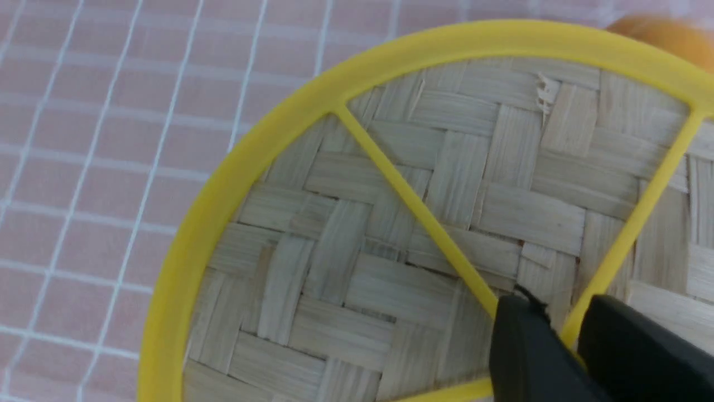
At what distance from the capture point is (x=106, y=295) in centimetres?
34.4

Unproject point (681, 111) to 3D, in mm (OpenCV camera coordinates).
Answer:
(100, -30, 157)

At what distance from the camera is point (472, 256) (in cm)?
14.7

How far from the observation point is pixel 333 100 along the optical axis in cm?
16.6

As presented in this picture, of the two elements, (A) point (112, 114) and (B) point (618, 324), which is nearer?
(B) point (618, 324)

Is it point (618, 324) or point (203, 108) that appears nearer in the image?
point (618, 324)

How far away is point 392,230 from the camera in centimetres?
15.1

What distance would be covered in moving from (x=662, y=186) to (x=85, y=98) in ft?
1.317

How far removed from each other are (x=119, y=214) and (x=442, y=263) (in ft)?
0.963

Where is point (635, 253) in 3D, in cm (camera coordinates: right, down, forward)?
(7.8, 1.3, 14.4)

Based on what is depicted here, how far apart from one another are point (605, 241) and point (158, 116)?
1.112 feet

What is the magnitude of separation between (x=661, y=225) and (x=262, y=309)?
119 millimetres

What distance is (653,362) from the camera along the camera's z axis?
0.297 ft

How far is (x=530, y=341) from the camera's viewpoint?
0.096 meters

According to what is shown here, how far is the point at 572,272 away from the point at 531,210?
0.021m

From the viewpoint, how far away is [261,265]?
0.154 m

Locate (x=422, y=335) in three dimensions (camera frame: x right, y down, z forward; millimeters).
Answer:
(18, 36, 142)

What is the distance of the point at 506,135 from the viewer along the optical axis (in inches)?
6.25

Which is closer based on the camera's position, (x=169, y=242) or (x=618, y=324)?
(x=618, y=324)

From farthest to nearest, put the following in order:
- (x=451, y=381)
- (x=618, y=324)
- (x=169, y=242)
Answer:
(x=169, y=242) → (x=451, y=381) → (x=618, y=324)

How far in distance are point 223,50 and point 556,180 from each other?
0.321 meters

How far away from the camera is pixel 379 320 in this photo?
14.5 centimetres

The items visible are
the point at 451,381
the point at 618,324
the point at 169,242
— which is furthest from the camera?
the point at 169,242
